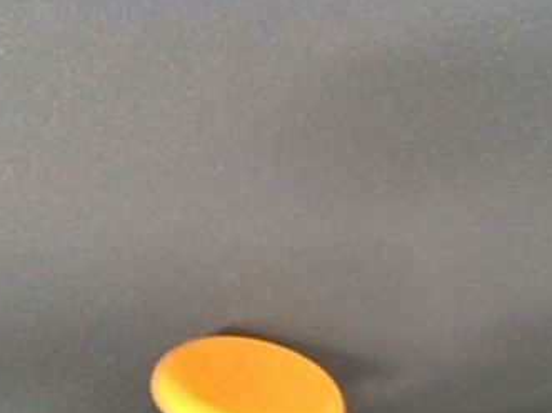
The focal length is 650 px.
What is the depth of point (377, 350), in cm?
14.8
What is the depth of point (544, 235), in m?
0.141
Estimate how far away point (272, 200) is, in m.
0.140
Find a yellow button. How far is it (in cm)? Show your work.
Location: (250, 397)
Edges: (154, 397), (341, 397)
Span in the image = 341 − 154 = 187 px
True span ≈ 3.8 cm
Depth = focal length × true span / span in the image = 650 × 3.8 / 187 = 13.2 cm
